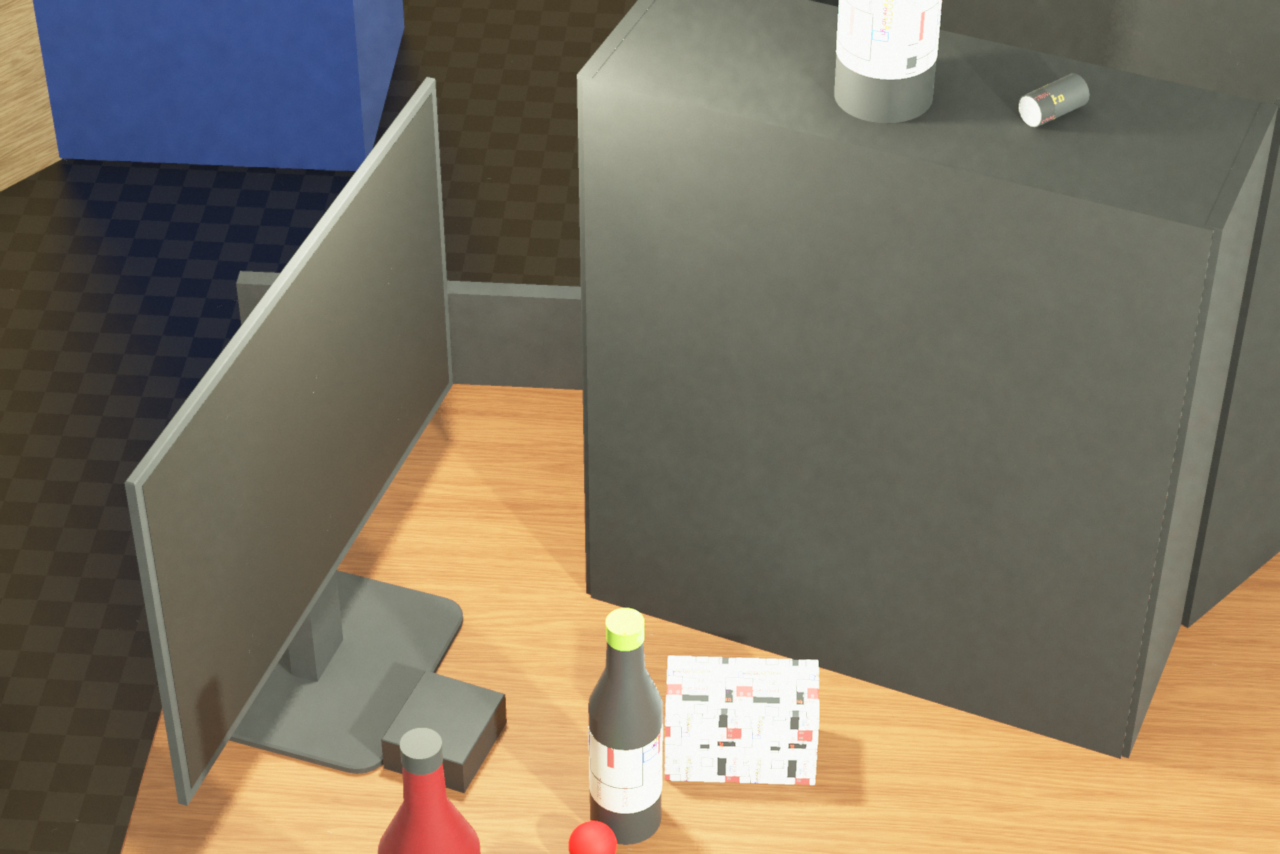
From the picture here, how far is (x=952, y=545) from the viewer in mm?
2216

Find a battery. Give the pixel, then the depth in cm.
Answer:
[1053, 100], 201.1 cm

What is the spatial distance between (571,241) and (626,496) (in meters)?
1.969

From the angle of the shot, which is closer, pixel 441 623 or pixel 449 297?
pixel 441 623

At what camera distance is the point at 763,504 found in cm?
227.6

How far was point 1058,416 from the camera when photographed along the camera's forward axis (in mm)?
2086

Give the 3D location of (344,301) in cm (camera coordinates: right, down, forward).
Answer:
(-24.2, -10.3, 218.0)

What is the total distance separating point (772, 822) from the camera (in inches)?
87.99

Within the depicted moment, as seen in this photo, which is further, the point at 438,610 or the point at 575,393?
the point at 575,393

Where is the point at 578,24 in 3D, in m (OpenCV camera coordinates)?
(-0.110, -0.720, 4.765)

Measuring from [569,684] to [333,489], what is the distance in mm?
284

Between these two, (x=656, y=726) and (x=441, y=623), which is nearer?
(x=656, y=726)

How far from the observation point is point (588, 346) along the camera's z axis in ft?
7.368

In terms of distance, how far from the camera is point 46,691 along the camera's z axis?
11.539 feet

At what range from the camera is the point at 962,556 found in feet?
7.280

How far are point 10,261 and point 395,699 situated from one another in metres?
2.118

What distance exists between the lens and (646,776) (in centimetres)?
216.9

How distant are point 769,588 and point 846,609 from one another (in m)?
0.072
